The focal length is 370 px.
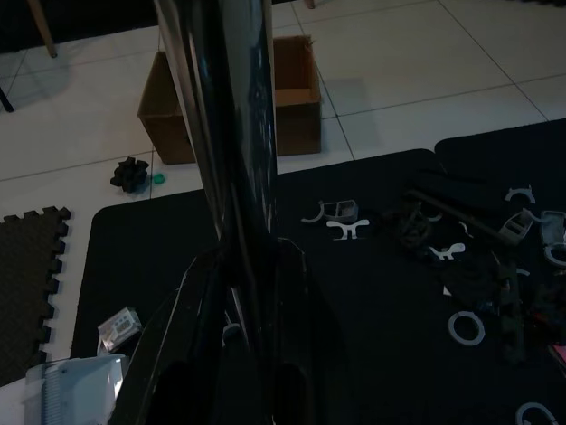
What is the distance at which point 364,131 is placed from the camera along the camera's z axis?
1047 millimetres

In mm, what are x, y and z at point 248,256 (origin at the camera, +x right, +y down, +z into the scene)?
(-8, 11, 88)

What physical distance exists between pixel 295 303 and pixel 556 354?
856 mm

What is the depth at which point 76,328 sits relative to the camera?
2.616ft

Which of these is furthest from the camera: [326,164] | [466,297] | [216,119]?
[326,164]

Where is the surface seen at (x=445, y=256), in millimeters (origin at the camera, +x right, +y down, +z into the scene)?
(353, 96, 793)

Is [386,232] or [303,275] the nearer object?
[303,275]

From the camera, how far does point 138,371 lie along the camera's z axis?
6.4cm

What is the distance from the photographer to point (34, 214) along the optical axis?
3.209 feet

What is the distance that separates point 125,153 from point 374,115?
75.4 cm

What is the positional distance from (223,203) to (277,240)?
0.067ft

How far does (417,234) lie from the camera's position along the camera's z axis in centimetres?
77.3

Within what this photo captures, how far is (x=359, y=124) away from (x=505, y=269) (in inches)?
21.33

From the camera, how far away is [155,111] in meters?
1.011

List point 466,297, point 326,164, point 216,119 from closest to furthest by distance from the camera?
point 216,119, point 466,297, point 326,164

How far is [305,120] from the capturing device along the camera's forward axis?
0.913 m

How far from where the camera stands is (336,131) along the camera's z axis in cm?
105.7

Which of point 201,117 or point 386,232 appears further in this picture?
point 386,232

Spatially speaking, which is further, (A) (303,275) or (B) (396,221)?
(B) (396,221)

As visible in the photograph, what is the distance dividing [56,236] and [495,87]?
1313 mm

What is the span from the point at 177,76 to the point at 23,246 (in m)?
1.070

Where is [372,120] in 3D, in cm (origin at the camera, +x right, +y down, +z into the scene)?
(26.1, -26.8, 106.8)

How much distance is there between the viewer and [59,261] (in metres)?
0.896
